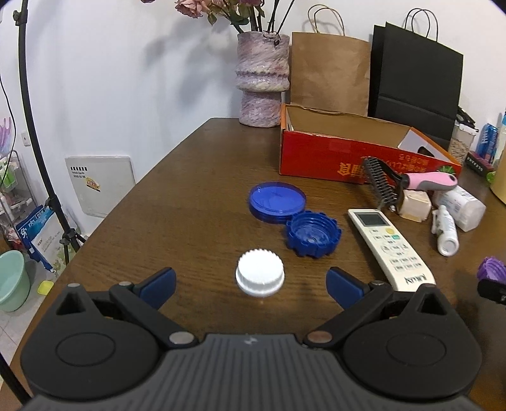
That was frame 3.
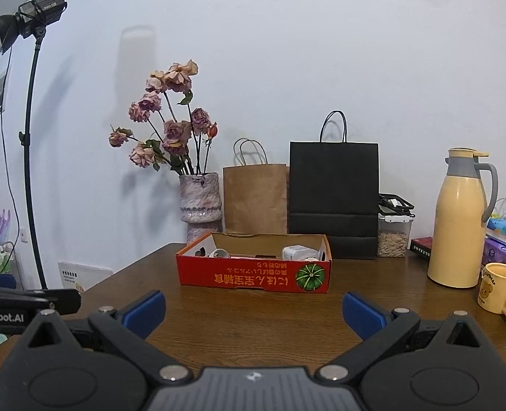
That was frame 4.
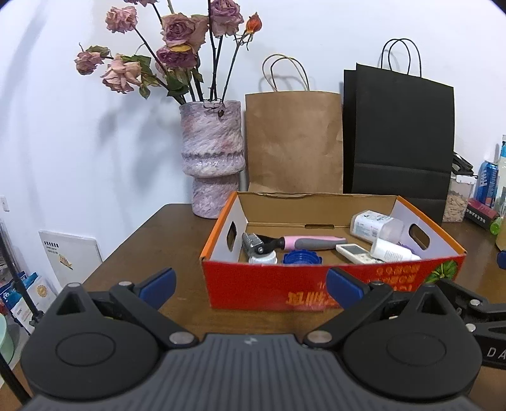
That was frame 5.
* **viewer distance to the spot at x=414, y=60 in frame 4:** 71.2 cm
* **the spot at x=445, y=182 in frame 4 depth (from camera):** 51.4 cm
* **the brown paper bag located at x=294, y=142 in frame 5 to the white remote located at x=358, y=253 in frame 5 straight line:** 25.3 cm
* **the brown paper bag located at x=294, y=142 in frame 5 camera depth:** 46.0 cm
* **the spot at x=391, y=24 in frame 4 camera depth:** 70.9 cm
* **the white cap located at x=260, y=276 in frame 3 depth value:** 18.0 cm
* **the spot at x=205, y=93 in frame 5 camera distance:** 49.9 cm
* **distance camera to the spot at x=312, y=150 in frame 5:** 45.5 cm
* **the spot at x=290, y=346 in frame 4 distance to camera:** 34.9 cm
